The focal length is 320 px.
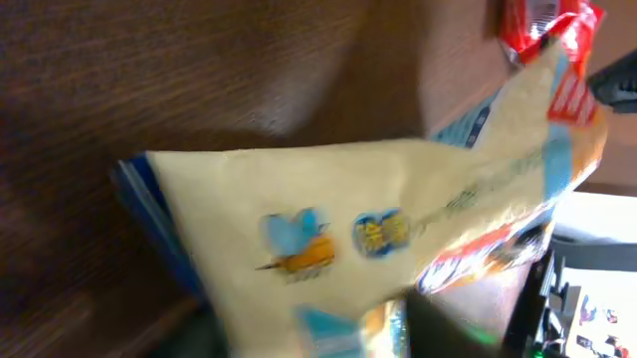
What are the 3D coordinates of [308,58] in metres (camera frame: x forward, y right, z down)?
(0.126, -0.004, -0.047)

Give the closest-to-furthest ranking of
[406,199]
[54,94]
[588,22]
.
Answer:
[54,94] → [406,199] → [588,22]

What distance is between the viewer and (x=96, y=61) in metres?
0.077

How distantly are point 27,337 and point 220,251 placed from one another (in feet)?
0.152

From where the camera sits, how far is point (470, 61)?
9.43 inches

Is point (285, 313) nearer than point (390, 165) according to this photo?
Yes

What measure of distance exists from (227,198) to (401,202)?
5.9 cm

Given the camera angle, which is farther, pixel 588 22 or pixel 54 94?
pixel 588 22

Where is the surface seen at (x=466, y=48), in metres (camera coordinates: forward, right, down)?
(0.233, 0.107, -0.095)

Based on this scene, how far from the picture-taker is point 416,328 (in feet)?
0.286

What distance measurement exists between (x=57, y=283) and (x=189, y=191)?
0.038m

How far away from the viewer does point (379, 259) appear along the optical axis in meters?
0.098

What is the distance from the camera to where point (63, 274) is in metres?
0.076

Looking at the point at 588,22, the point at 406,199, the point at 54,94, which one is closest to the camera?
the point at 54,94

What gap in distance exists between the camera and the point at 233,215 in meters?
0.081

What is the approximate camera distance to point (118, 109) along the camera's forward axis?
0.268 ft

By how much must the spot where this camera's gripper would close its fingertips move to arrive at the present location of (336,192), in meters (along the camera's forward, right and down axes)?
(0.004, 0.006, -0.030)

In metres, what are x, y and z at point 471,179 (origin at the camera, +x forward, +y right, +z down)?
(0.129, 0.061, 0.000)

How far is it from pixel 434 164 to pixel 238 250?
0.082m

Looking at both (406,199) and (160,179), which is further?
(406,199)

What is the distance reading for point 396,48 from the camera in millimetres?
169

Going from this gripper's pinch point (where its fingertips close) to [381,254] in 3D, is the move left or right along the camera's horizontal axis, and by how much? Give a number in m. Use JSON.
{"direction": "right", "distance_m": 0.020}

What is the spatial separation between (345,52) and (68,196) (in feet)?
0.372

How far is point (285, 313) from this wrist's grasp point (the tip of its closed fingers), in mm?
15

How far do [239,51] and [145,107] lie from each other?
0.035 meters

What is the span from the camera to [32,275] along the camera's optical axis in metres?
0.072

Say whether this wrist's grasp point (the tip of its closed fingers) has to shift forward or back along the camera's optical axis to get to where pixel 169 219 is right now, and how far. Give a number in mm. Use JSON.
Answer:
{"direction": "back", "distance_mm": 18}
